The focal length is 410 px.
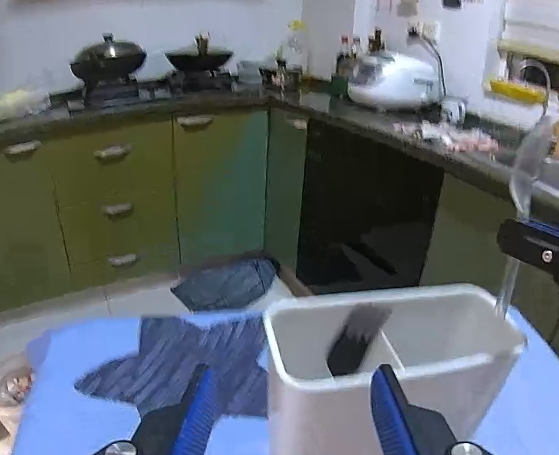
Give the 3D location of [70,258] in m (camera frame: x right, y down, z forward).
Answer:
(-0.826, 0.104, 1.462)

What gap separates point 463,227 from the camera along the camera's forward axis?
0.889 metres

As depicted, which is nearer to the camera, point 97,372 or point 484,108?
point 97,372

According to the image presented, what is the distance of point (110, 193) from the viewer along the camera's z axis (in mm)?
1436

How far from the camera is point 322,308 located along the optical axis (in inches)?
8.81

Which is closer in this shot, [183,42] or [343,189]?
[343,189]

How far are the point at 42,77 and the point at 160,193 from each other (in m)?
0.774

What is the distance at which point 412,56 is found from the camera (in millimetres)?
1575

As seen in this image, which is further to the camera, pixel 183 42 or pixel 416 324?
pixel 183 42

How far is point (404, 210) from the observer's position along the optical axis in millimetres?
1061

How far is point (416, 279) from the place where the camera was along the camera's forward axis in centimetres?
106.5

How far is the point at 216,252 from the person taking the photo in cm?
179.8

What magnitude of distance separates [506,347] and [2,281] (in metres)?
1.678

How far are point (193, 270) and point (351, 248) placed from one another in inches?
30.87

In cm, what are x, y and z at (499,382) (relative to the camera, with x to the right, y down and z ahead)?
(12.8, 8.7, 19.9)

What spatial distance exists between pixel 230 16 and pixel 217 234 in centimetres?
112.0

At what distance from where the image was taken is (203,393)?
0.343 ft

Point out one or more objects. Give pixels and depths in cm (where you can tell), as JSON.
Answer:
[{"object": "spoon", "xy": [523, 172]}, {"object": "black utensil", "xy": [355, 339], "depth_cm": 23.7}, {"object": "white two-compartment utensil holder", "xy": [350, 438], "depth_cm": 19.2}, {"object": "dark striped cloth", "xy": [172, 364], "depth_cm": 37.9}]
